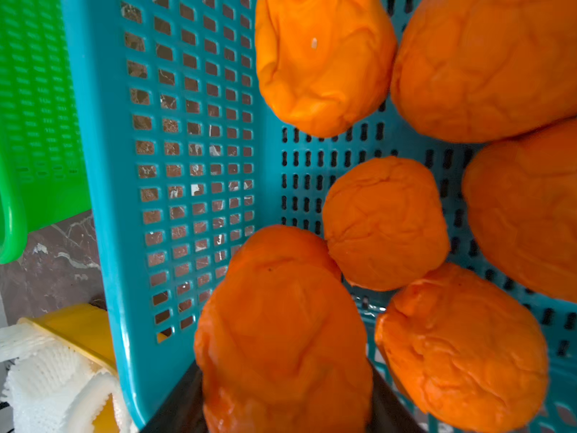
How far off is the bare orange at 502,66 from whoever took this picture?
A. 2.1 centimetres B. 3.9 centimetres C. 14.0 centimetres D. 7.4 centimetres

D.

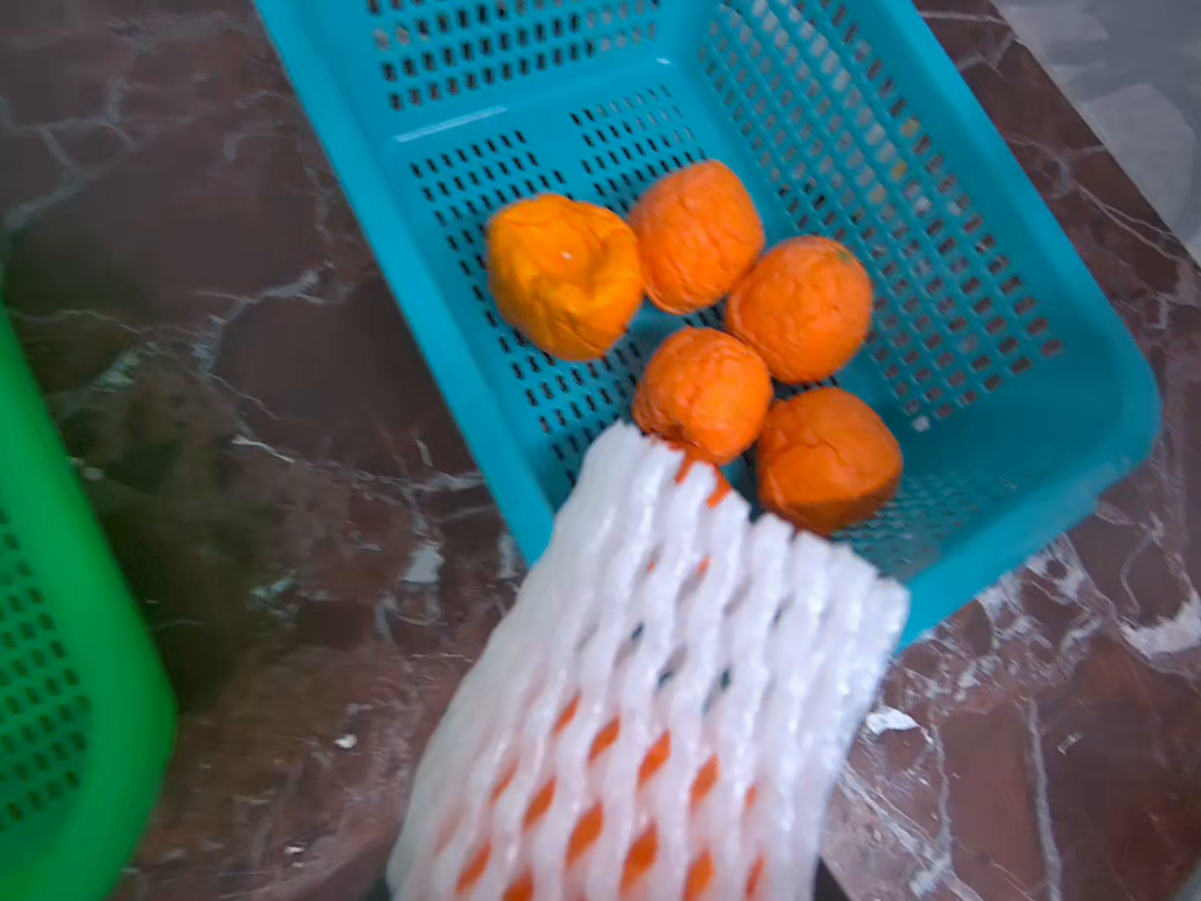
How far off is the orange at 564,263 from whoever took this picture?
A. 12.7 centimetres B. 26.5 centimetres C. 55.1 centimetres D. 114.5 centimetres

B.

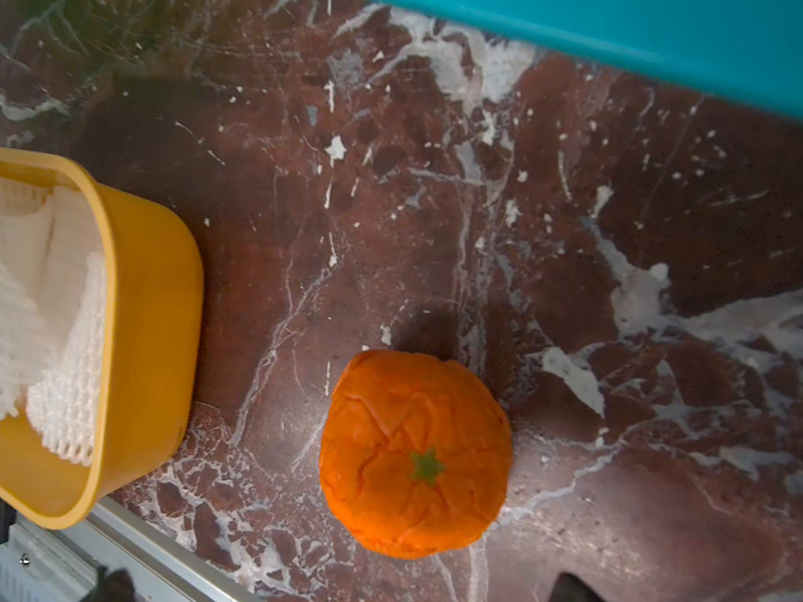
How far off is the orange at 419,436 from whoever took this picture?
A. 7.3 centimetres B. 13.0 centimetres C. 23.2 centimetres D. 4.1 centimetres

B.

